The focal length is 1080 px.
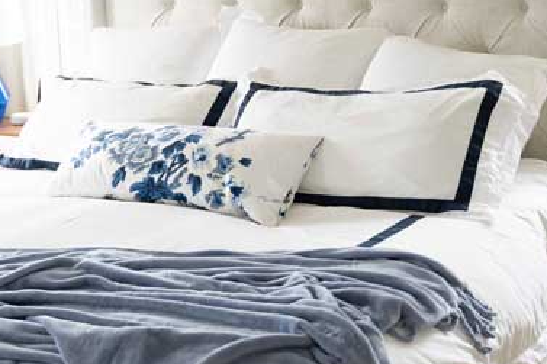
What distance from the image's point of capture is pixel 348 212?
2.78 m

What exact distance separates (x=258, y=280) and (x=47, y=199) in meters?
1.11

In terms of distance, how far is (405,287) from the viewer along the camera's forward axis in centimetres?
206

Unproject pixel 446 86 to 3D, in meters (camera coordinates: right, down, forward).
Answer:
(0.48, -0.27, 2.95)

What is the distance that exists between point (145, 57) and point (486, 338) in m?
1.88

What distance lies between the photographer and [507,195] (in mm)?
2846

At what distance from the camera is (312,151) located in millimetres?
2864

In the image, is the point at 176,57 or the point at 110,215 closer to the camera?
the point at 110,215

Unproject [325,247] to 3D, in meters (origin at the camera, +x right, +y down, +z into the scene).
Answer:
(0.12, 0.15, 2.46)

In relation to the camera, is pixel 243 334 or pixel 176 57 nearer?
pixel 243 334

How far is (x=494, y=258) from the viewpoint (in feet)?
7.99

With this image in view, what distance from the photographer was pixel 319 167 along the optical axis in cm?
288

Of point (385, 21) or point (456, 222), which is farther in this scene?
point (385, 21)

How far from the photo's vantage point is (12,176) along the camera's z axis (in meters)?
3.39

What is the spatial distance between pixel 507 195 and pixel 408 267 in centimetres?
76

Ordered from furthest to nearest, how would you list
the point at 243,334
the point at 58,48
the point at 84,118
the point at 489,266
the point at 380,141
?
the point at 58,48, the point at 84,118, the point at 380,141, the point at 489,266, the point at 243,334

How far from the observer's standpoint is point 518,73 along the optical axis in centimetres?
306

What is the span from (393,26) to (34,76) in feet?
5.66

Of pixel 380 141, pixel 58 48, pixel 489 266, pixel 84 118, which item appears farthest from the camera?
pixel 58 48

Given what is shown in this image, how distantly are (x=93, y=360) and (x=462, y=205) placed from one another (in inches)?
48.2

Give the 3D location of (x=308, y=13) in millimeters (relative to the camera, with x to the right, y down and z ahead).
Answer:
(118, -569, 3620)

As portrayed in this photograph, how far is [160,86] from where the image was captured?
3.40m

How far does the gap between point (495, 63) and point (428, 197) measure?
600 mm
